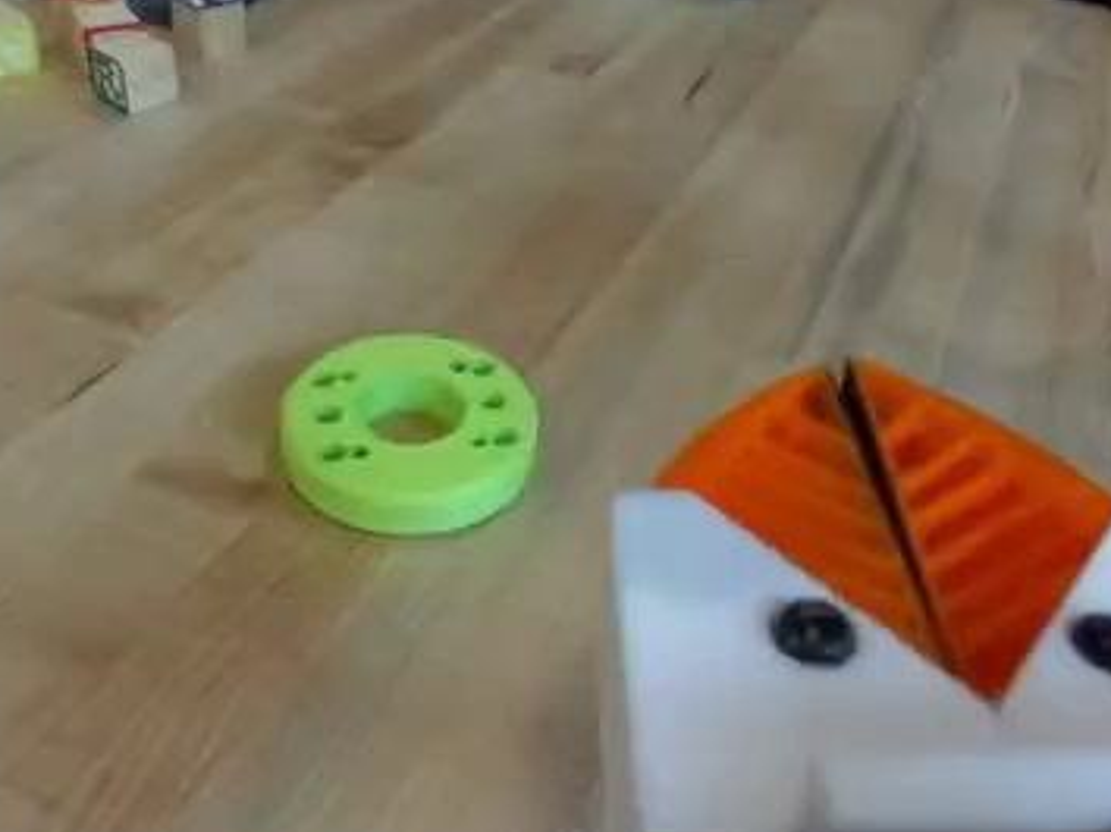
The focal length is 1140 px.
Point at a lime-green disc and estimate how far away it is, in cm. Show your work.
Pixel: (409, 412)
Edge pixels: (280, 436), (538, 436)
Apparent span = 538 − 280 = 258 px
True span ≈ 8.5 cm
Distance = focal length × true span ÷ apparent span = 1140 × 8.5 ÷ 258 = 37.6 cm
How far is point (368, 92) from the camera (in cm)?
62.8
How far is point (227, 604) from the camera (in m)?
0.343
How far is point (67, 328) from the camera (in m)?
0.440
